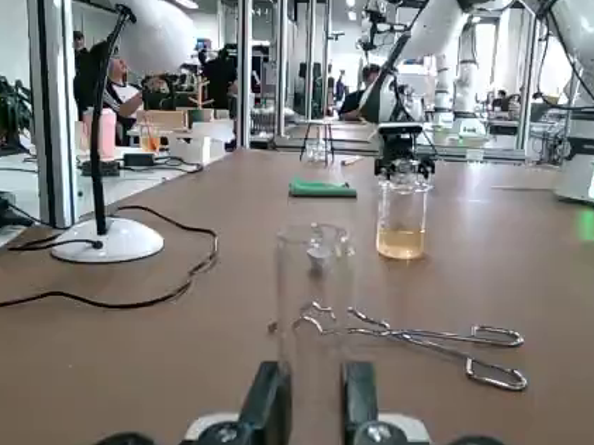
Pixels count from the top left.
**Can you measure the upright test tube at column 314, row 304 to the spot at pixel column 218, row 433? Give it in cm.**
4.3 centimetres

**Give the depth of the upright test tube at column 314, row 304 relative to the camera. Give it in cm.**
14.2 centimetres

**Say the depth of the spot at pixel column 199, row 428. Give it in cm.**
36.1 centimetres

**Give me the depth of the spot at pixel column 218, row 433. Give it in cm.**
11.1 centimetres

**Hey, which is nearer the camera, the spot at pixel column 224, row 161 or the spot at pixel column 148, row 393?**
the spot at pixel column 148, row 393

